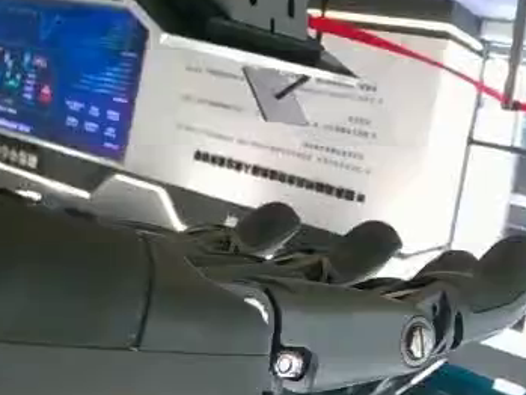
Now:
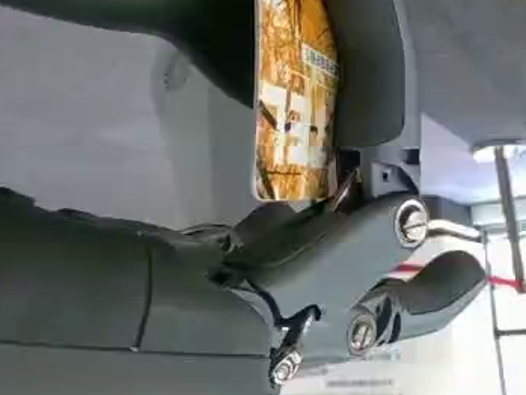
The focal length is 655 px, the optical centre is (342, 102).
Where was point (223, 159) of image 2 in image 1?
out of view
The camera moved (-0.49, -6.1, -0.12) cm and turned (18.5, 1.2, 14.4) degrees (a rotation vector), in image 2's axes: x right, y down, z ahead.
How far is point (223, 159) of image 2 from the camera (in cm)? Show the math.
Same point in image 1: out of view, so can't triangulate
Estimated depth ≈ 120.5 cm
